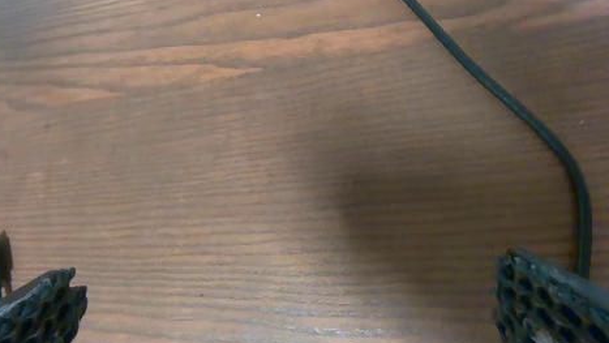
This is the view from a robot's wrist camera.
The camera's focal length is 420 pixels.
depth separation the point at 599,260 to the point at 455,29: 4.9 centimetres.
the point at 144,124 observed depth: 25.9 centimetres.
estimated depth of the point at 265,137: 23.4 centimetres.
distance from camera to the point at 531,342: 8.0 centimetres.
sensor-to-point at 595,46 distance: 20.5 centimetres.
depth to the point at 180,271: 22.1 centimetres.
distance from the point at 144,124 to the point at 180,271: 9.8 centimetres.
